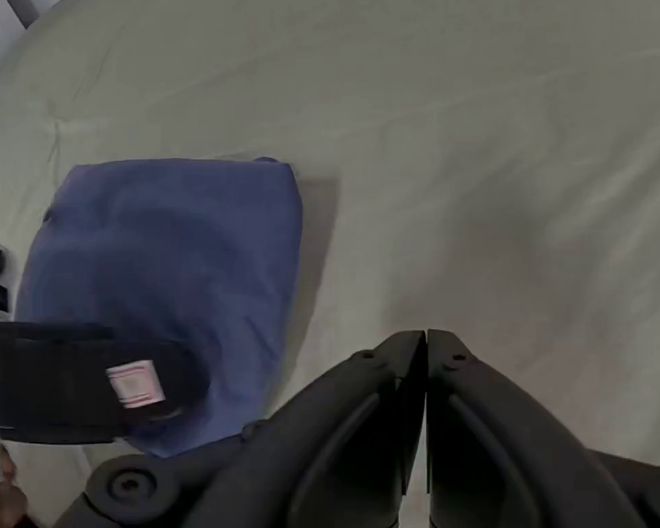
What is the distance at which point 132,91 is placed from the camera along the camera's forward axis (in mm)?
387

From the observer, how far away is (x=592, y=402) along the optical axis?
0.494 feet

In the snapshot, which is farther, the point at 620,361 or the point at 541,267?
the point at 541,267

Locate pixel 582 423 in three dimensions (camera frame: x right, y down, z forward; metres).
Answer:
(0.110, 0.083, 0.149)

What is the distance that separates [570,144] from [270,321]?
208 mm

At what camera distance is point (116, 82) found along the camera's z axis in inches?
16.37

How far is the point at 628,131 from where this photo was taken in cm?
18.7

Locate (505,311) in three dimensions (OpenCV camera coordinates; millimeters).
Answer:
(87, 27, 183)

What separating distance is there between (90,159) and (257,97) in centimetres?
19.6

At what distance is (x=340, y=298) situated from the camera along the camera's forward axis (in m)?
0.217

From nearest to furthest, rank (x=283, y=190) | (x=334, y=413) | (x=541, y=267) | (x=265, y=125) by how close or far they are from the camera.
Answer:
1. (x=334, y=413)
2. (x=541, y=267)
3. (x=283, y=190)
4. (x=265, y=125)

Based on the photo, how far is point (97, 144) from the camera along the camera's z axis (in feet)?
1.179

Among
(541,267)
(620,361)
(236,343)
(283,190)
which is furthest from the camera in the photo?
(283,190)

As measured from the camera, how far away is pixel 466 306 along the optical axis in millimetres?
191

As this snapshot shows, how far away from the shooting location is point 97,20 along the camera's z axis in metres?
0.627

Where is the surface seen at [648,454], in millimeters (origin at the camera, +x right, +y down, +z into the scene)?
(137, 102, 129)

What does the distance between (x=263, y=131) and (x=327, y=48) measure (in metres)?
0.103

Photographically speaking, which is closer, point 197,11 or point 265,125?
point 265,125

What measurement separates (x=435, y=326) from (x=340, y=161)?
12.5 centimetres

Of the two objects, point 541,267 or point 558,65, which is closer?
point 541,267

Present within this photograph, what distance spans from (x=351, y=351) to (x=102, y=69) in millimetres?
521

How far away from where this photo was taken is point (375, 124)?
0.256 meters

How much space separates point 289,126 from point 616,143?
233 millimetres
